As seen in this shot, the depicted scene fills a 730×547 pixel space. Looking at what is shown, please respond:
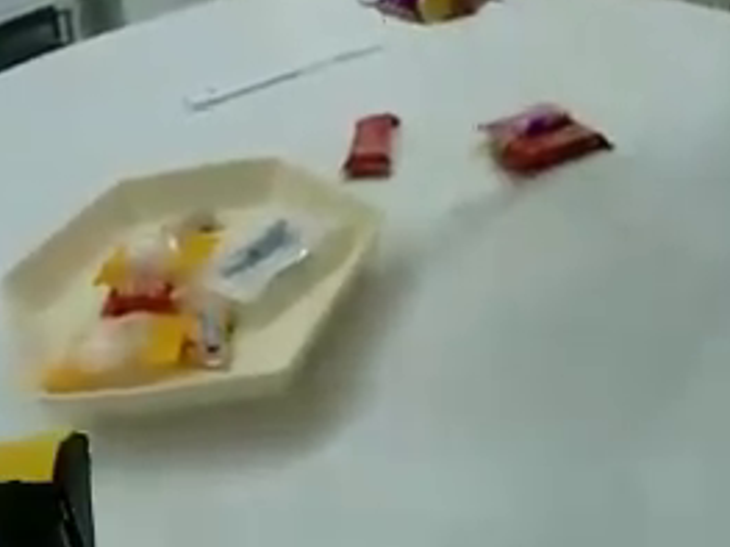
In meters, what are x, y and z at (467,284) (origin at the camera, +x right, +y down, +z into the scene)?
(0.055, 0.006, 0.313)

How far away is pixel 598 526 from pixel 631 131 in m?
0.350

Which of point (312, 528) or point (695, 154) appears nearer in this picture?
point (312, 528)

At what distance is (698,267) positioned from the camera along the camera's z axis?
0.295 m

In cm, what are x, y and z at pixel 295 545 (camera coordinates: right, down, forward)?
(-2.7, 10.2, 20.3)

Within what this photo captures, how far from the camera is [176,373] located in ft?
0.878

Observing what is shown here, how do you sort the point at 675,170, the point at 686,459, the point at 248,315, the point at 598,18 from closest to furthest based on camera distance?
the point at 686,459
the point at 248,315
the point at 675,170
the point at 598,18

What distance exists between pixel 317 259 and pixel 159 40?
2.432ft

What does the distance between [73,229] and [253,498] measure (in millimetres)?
221

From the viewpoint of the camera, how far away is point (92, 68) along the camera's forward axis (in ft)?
2.592

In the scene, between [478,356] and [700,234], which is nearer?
[478,356]

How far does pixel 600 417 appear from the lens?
231 mm

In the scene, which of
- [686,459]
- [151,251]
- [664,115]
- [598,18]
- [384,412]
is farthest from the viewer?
[598,18]

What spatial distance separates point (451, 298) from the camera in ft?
1.000

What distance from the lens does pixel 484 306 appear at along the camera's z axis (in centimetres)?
29.7

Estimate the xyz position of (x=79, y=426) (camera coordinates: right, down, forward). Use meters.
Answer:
(-0.139, 0.077, 0.255)

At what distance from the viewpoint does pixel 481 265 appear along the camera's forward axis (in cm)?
32.4

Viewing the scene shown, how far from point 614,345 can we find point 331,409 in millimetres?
135

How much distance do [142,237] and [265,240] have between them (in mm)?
94

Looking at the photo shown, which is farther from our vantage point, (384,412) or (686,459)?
(384,412)

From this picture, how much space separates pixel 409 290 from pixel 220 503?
0.498 ft

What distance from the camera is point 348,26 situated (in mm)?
787

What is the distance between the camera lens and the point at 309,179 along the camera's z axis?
361 millimetres
